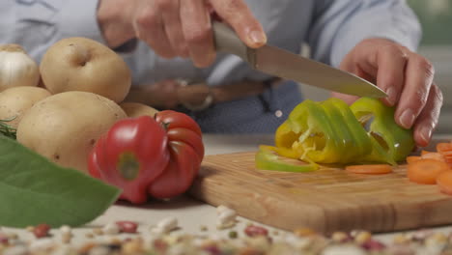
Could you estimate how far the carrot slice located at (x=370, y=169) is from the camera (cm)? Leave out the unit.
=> 73.9
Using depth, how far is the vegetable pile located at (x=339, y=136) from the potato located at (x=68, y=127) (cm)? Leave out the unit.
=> 22.8
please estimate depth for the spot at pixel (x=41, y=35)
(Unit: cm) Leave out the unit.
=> 105.1
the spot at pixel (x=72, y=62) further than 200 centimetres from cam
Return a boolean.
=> False
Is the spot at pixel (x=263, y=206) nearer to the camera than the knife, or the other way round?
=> spot at pixel (x=263, y=206)
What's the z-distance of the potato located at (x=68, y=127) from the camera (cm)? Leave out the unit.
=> 68.9
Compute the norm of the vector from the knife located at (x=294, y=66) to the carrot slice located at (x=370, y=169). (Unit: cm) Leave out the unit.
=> 11.8
